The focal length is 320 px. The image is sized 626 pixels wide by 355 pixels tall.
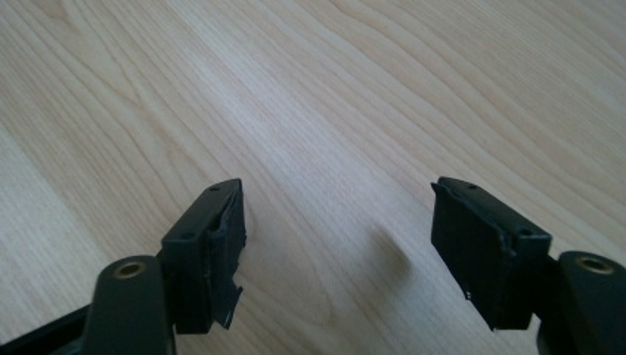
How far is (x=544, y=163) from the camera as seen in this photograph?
0.15 meters

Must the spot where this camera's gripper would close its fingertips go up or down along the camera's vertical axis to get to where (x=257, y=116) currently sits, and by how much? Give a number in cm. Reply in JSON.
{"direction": "up", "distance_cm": 3.1}

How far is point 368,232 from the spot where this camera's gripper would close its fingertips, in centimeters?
1.8

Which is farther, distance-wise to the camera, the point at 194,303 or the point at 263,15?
the point at 263,15

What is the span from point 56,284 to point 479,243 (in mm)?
115

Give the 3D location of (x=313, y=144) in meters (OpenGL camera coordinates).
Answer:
(0.001, 0.013, -0.128)

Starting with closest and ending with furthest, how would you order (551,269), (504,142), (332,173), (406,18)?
1. (551,269)
2. (332,173)
3. (504,142)
4. (406,18)

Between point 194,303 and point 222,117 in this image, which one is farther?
point 222,117

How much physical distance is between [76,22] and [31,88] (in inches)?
1.38

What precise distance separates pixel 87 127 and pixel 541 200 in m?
0.18

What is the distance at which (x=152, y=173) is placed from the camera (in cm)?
11.1

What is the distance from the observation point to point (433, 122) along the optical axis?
0.473 ft

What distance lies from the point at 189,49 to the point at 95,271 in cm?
9.3

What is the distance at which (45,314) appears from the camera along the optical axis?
0.09 metres

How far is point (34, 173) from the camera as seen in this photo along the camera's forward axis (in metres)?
0.10

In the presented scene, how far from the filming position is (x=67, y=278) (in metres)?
0.09

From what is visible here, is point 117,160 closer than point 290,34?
Yes

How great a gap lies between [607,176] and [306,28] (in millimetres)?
158

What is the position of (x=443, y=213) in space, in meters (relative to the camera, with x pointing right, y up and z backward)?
(0.036, -0.010, -0.089)

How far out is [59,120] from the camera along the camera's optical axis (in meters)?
0.11

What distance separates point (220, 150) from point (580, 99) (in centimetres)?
18.7

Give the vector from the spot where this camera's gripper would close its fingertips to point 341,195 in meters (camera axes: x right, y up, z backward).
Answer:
(0.002, 0.000, -0.008)

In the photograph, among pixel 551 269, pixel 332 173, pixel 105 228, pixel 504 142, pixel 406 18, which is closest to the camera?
pixel 551 269

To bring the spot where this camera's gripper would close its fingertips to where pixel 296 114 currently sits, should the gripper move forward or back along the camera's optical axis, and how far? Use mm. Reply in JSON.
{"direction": "forward", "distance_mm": 19}

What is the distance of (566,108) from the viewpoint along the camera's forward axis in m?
0.16

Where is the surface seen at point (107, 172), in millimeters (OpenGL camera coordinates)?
(-70, 2, -108)

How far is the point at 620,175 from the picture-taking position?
0.15m
